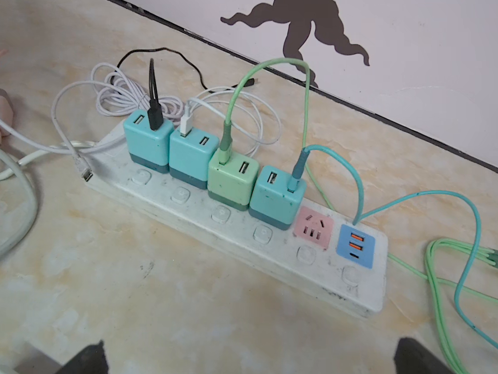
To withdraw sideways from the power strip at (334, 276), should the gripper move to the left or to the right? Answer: left
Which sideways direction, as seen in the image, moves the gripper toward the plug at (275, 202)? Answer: right
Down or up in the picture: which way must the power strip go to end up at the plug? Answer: up
